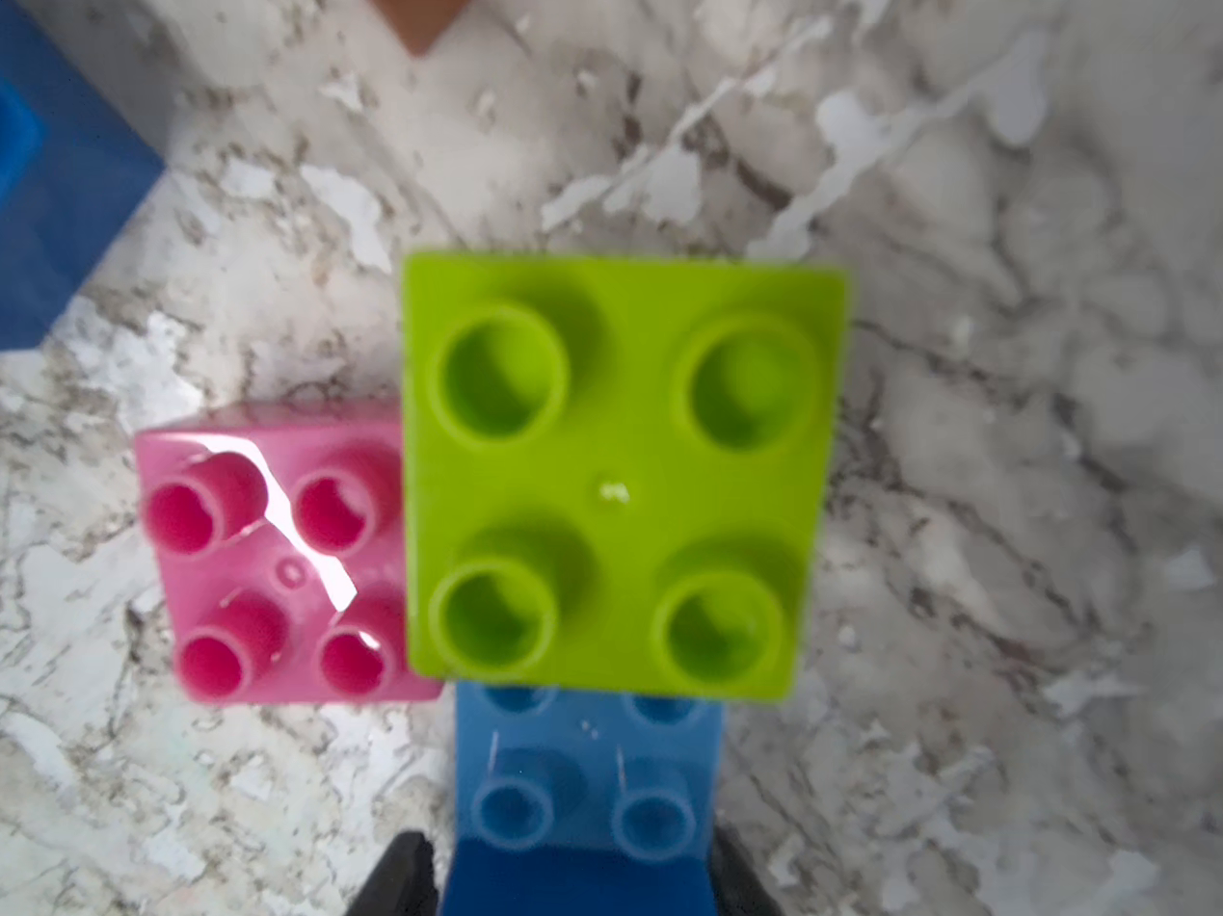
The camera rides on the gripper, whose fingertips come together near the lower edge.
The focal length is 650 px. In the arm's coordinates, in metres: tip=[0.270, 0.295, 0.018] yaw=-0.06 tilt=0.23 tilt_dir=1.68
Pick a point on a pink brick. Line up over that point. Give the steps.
Pink brick: pixel (276, 571)
Going straight down, the gripper lands at: (546, 833)
Offset right in the image: about -0.030 m
Offset up in the image: about 0.048 m
Image right, in the arm's axes = (cos(yaw), sin(yaw)) = (cos(-0.06), sin(-0.06)) = (0.998, -0.060)
Image up, in the arm's axes = (-sin(yaw), cos(yaw)) = (0.060, 0.998)
Move = offset right * image right + offset up * image up = -0.030 * (0.998, -0.060) + 0.048 * (0.060, 0.998) = (-0.027, 0.050) m
New position = tip + move = (0.270, 0.295) + (-0.027, 0.050) = (0.243, 0.345) m
Distance to move = sqrt((-0.027)^2 + 0.050^2) = 0.057 m
Already lined up (within 0.02 m)? 0.057 >= 0.02, so no
